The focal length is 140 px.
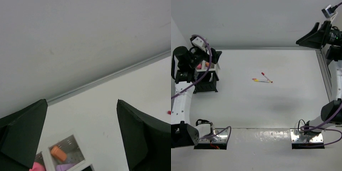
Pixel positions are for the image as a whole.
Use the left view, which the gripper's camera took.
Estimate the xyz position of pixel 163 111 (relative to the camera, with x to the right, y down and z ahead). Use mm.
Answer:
(298, 101, 527)

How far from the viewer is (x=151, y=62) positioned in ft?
2.425

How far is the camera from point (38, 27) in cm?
47.1

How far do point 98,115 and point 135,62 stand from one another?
0.393 metres

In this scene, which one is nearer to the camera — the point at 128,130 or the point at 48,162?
the point at 128,130

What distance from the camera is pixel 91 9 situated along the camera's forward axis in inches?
19.65

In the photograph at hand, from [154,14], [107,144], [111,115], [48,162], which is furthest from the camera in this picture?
[154,14]

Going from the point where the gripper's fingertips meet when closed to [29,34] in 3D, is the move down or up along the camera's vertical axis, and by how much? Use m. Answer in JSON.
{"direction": "up", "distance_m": 0.192}

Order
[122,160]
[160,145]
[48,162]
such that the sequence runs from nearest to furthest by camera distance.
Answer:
[160,145]
[48,162]
[122,160]

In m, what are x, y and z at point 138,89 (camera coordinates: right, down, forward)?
(0.234, 0.018, 0.614)

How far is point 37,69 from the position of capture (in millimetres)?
565

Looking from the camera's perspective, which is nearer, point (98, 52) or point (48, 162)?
point (48, 162)

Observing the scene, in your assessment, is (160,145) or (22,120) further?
(22,120)

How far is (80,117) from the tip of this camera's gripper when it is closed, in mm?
428

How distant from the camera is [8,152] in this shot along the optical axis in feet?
0.262

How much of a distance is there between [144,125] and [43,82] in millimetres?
581

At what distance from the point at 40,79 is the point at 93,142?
33.6cm

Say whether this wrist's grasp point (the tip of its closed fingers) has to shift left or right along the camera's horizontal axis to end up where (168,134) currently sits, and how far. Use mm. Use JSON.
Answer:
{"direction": "right", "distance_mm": 39}

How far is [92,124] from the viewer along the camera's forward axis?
1.756ft

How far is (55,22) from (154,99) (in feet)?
1.584

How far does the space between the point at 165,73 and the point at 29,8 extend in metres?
0.625

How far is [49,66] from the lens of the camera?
578 millimetres

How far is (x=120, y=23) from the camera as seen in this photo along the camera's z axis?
0.579 metres

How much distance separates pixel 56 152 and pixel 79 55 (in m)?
0.390

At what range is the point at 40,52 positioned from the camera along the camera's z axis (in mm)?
528

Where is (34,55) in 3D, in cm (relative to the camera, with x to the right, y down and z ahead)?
(-19.2, -11.3, 52.5)

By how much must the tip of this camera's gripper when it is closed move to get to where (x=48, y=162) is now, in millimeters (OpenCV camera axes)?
(-85, 171, 194)
